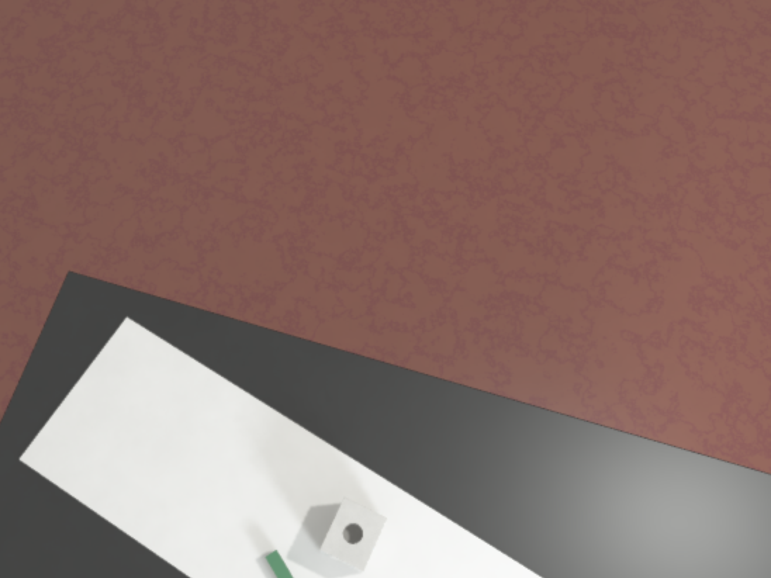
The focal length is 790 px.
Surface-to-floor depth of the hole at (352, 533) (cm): 2.3
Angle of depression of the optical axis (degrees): 68
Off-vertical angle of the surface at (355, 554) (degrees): 90
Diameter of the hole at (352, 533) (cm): 2.3
